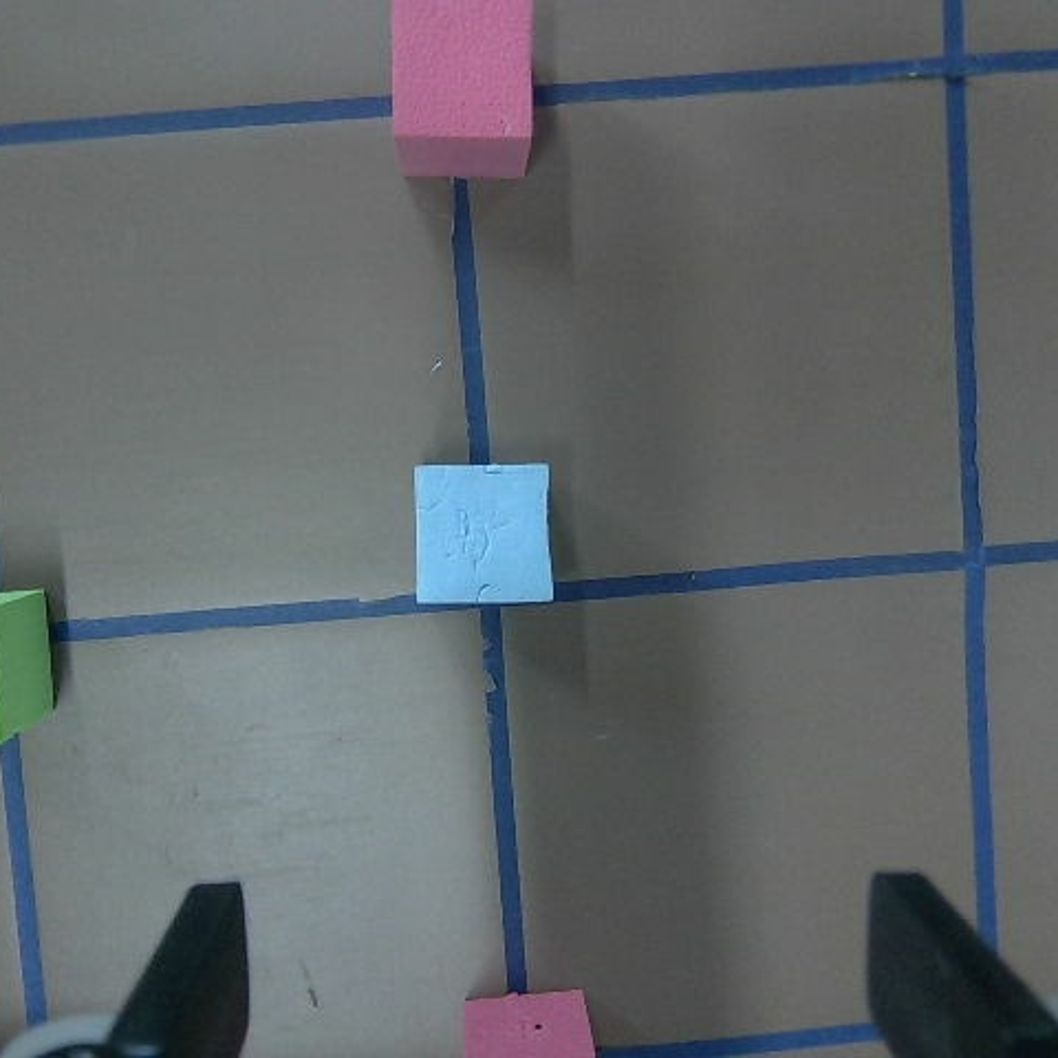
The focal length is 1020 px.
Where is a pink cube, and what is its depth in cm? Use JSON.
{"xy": [516, 1026], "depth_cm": 48.9}
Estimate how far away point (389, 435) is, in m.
0.493
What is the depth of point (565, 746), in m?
0.504
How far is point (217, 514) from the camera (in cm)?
49.4
